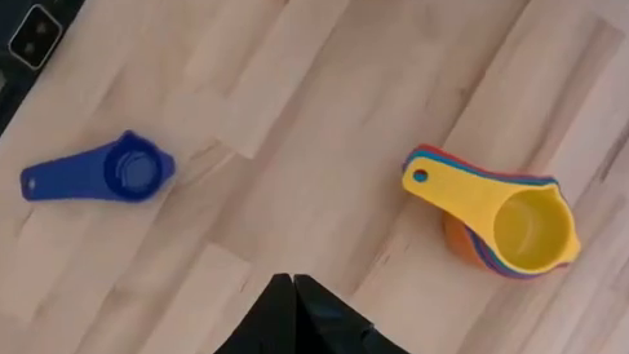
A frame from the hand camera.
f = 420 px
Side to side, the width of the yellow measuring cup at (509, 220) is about 7.3 cm.
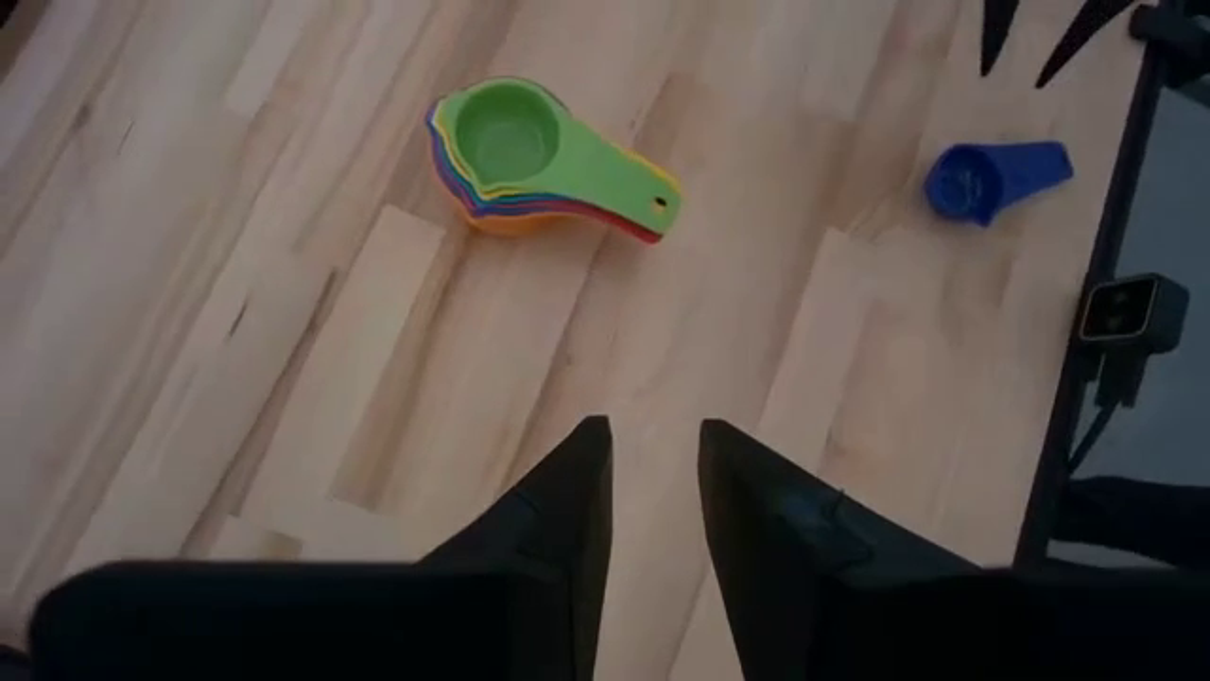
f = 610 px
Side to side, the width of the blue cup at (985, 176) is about 4.7 cm.
